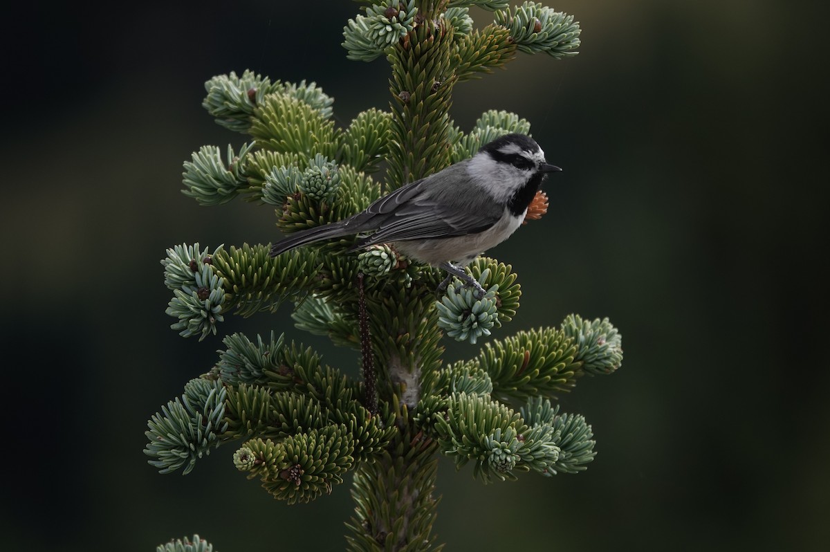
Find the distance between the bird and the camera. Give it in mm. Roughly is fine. 570 millimetres
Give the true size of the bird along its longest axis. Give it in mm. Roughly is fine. 125 millimetres
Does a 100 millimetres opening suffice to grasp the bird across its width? yes
